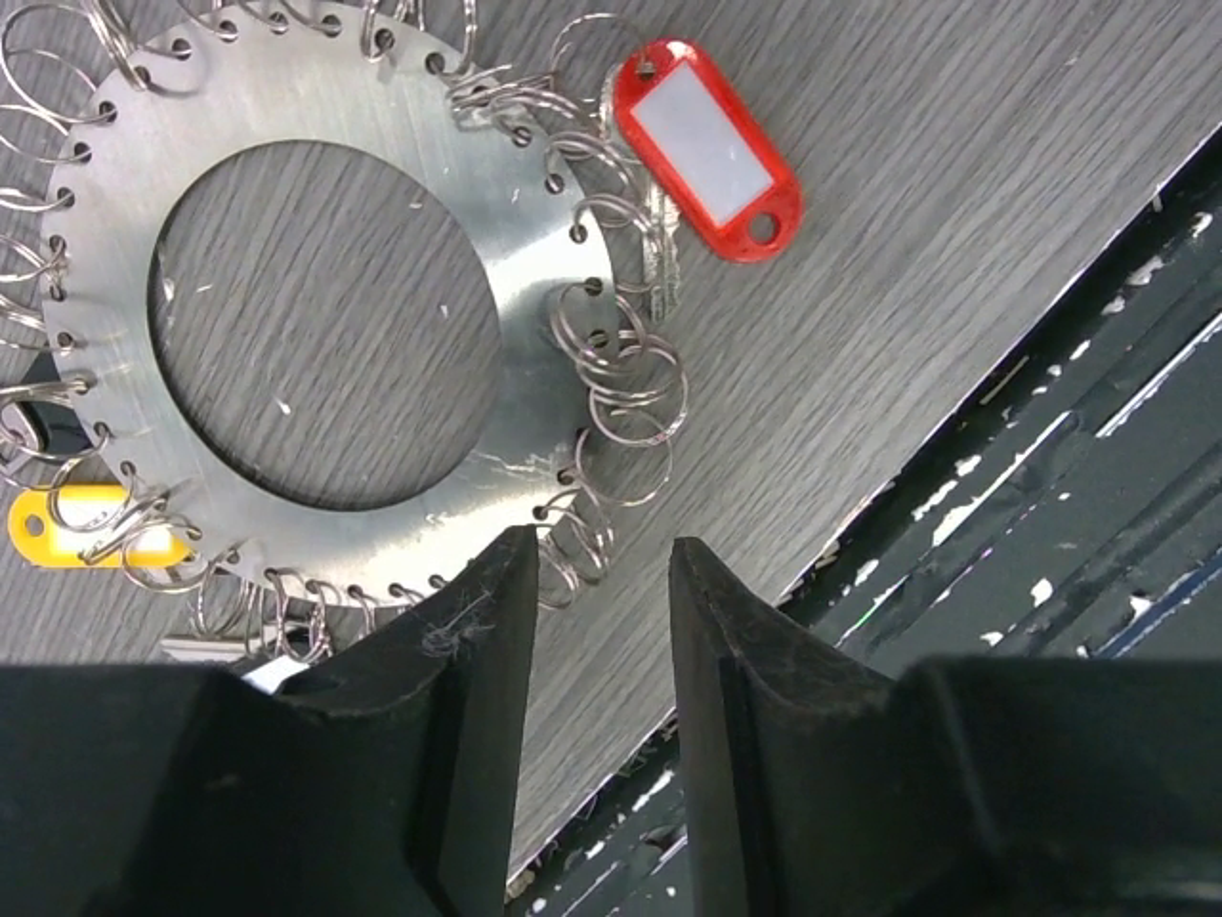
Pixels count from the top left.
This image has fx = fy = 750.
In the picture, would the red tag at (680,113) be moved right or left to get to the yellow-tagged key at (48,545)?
left
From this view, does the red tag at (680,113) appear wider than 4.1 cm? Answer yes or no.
no
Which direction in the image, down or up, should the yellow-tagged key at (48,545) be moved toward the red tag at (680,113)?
up
